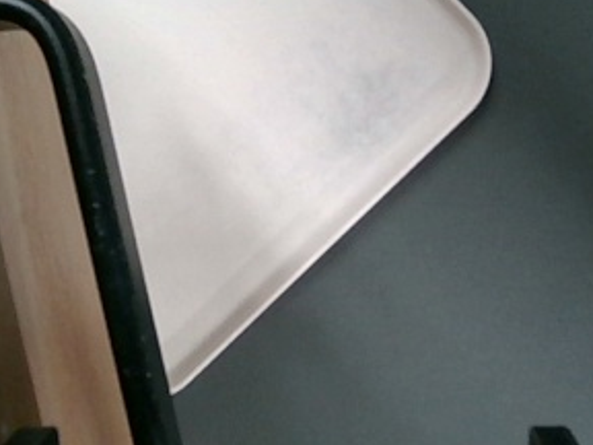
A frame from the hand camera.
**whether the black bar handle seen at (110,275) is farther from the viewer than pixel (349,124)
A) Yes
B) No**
B) No

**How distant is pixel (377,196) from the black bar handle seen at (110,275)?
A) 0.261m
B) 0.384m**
A) 0.261m

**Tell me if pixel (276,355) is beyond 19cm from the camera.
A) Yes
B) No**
A) Yes

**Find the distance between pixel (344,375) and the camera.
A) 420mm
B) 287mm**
A) 420mm

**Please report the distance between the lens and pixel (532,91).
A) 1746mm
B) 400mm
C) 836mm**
B) 400mm

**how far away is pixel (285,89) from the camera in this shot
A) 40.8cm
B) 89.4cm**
A) 40.8cm

